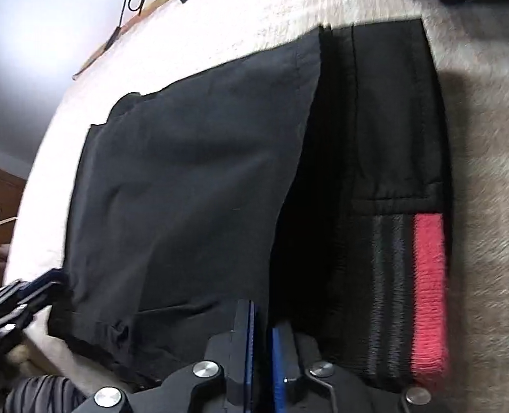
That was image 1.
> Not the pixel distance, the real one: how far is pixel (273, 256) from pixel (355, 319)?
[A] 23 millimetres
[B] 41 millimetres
B
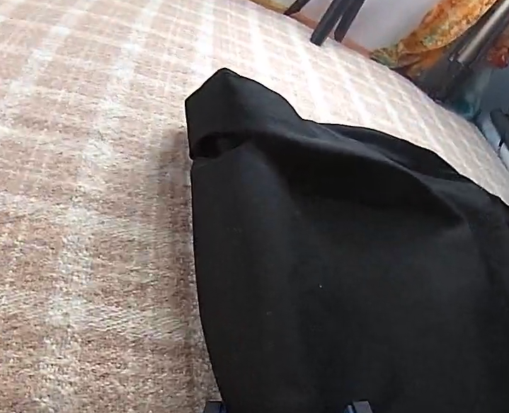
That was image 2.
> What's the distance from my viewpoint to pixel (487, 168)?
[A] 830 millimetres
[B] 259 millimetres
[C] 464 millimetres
C
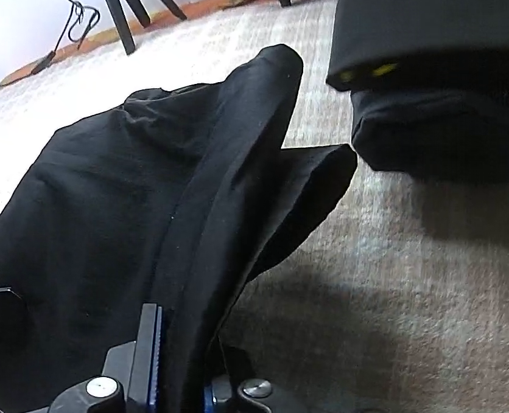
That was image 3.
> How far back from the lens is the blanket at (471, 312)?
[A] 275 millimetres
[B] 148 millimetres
B
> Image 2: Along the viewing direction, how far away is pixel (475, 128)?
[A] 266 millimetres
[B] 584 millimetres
B
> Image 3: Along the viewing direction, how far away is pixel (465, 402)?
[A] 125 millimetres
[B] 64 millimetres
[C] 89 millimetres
A
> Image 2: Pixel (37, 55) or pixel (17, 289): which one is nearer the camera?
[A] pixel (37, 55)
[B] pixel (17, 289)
B
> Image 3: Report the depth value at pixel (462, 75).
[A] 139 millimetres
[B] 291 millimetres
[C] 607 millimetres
A
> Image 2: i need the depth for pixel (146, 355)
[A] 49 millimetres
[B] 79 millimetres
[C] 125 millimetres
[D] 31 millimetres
C
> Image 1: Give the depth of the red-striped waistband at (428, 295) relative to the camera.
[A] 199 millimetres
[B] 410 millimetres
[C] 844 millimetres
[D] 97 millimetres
D
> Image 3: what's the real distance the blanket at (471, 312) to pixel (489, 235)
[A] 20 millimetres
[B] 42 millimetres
B
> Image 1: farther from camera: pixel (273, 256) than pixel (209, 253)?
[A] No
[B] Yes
A
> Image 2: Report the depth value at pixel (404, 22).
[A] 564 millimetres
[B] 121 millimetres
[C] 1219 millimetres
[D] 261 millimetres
A
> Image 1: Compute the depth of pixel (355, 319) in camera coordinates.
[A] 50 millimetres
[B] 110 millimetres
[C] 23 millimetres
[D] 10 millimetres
B
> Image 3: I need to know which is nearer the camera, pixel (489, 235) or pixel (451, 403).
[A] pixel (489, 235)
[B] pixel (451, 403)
B
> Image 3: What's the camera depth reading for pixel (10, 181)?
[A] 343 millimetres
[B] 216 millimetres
A
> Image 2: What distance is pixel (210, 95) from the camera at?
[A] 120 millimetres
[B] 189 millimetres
B
